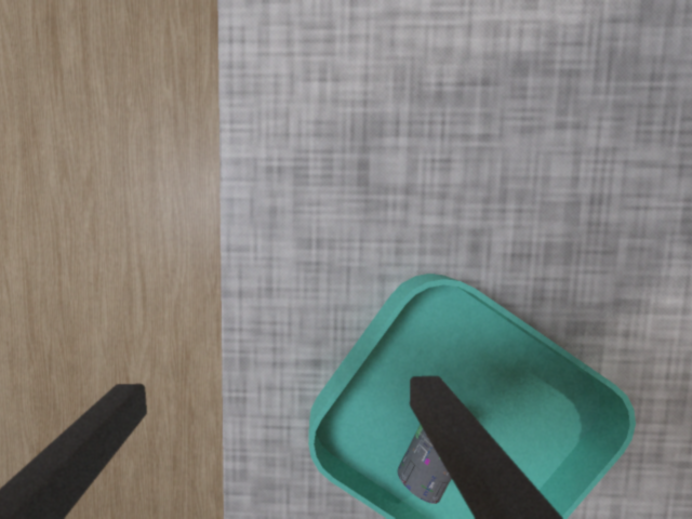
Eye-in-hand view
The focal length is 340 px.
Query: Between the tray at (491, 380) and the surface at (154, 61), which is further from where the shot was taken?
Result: The surface at (154, 61)
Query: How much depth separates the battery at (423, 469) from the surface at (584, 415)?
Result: About 3.9 centimeters
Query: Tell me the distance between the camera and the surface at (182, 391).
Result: About 104.8 centimeters
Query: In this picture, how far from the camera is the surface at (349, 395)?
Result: About 26.6 centimeters
